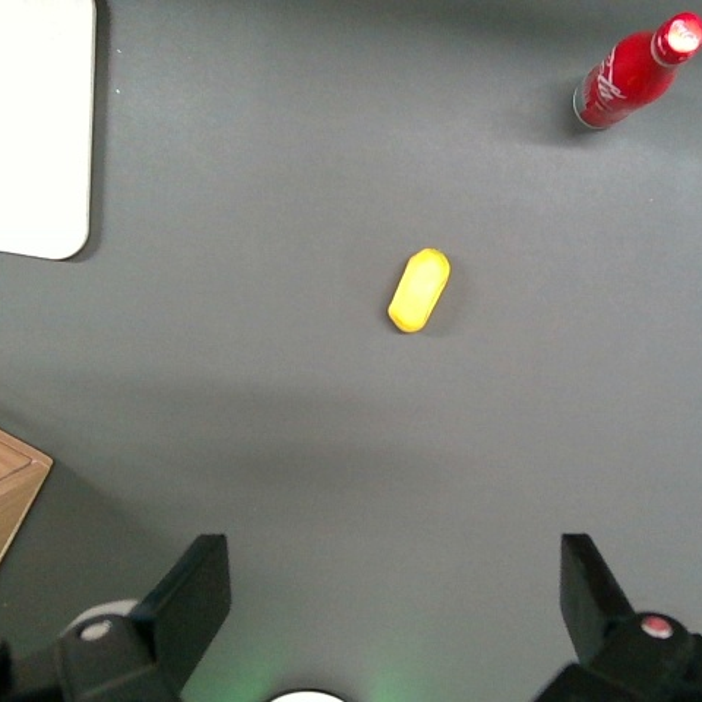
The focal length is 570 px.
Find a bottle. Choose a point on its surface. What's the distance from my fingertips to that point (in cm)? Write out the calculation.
Where the fingertips would meet: at (388, 545), depth ~ 15.5 cm
Bottle: at (636, 73), depth ~ 40.4 cm
Ahead = object depth - fingertip depth = 40.4 - 15.5 = 24.9 cm
Right of the fingertips ~ 16.4 cm
Down from the fingertips ~ -25.4 cm
Distance = sqrt(ahead**2 + right**2 + down**2) = sqrt(24.9**2 + 16.4**2 + (-25.4)**2) = 39.2 cm
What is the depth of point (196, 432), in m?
0.598
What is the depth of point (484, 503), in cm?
61.6
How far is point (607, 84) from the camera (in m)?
0.440
